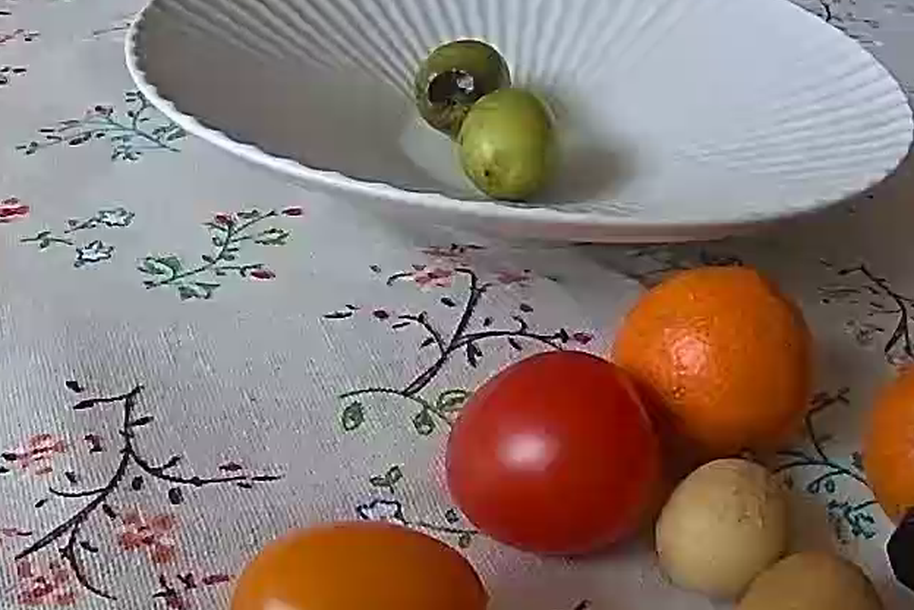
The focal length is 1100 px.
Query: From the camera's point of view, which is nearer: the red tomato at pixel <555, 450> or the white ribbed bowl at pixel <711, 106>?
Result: the red tomato
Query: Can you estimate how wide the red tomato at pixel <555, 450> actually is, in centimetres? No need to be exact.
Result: 4 centimetres
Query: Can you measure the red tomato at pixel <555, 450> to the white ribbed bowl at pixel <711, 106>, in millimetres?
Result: 172 millimetres
